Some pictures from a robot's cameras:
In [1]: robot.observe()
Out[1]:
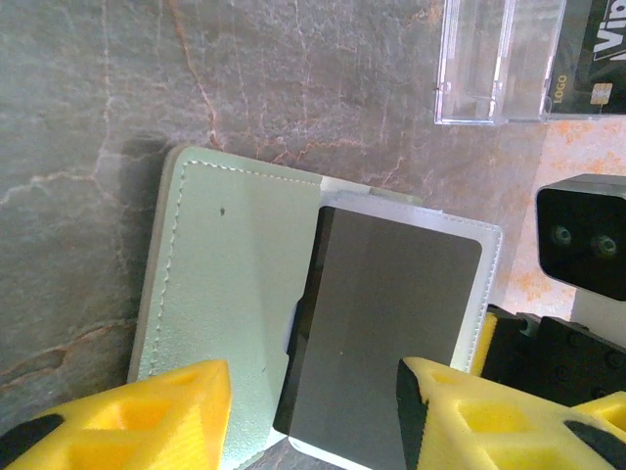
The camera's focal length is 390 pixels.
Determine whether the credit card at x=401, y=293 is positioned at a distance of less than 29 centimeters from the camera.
yep
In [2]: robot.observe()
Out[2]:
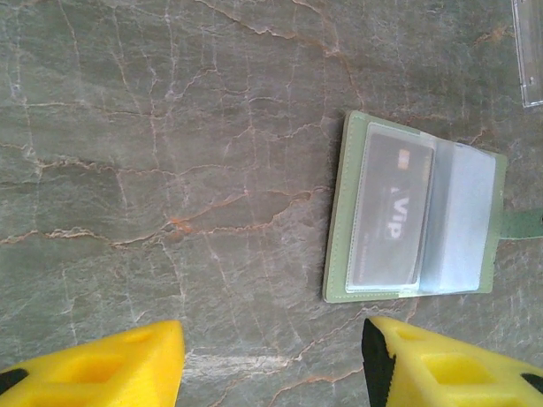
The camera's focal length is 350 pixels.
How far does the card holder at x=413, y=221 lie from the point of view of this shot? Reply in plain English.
About 21.1 centimeters from the camera.
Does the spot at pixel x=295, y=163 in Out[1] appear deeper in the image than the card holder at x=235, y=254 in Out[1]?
yep
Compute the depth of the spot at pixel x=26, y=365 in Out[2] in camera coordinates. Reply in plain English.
About 6.7 centimeters.
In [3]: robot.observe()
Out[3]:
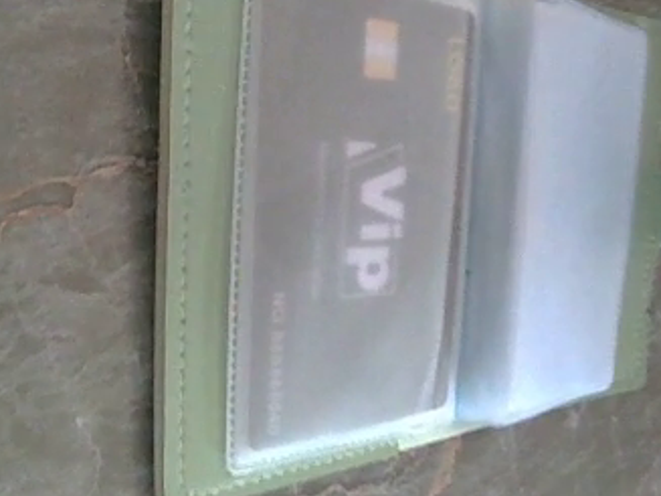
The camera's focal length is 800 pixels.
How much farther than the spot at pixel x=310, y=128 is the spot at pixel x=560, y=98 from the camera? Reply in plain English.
It's 3.8 centimeters deeper.
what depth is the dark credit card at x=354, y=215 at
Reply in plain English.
Estimated at 15.3 centimeters.
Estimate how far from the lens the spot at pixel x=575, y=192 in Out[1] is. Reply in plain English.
14.5 centimeters.
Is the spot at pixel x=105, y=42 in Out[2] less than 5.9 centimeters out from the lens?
nope
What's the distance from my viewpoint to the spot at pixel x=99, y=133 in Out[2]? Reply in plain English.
Maybe 13.5 centimeters.
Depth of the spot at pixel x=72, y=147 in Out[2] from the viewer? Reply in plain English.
13.1 centimeters from the camera.
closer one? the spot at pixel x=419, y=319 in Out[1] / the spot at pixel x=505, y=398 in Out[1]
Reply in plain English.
I'd say the spot at pixel x=505, y=398 in Out[1].
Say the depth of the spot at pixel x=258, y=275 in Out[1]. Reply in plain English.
Maybe 11.0 centimeters.
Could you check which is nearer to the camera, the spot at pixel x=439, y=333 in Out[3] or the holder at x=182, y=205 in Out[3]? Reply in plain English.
Going with the holder at x=182, y=205 in Out[3].
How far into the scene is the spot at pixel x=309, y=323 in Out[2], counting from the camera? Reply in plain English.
Close to 18.8 centimeters.
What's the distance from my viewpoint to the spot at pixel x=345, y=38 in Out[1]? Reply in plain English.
I'd estimate 13.3 centimeters.
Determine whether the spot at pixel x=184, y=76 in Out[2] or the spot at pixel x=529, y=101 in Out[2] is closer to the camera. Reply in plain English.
The spot at pixel x=184, y=76 in Out[2] is nearer.
